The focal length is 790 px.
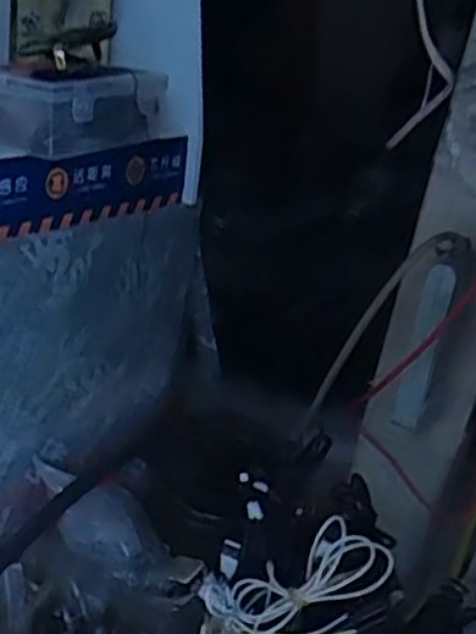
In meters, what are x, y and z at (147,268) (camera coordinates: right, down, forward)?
(-0.071, -0.036, 0.623)

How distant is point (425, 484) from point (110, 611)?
26.4 centimetres

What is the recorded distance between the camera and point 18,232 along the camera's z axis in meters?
0.524

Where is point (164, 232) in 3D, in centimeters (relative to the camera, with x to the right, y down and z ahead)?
(-5.9, -6.3, 63.3)

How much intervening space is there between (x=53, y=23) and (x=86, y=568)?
0.404 m

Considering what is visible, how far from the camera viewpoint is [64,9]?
607mm

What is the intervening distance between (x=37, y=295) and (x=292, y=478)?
247mm

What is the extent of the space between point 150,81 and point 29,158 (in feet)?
0.369

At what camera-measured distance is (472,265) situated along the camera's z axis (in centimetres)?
56.4

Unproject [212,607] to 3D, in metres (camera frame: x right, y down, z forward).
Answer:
(-0.015, 0.188, 0.493)

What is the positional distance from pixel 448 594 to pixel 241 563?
163mm

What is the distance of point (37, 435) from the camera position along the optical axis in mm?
567

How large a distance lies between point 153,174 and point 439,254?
0.213 metres

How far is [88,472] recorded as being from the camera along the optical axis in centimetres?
61.6

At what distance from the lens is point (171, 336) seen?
2.232 ft

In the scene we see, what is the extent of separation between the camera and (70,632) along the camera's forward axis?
1.827 ft

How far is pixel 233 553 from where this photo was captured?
517mm

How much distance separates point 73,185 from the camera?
54.8cm
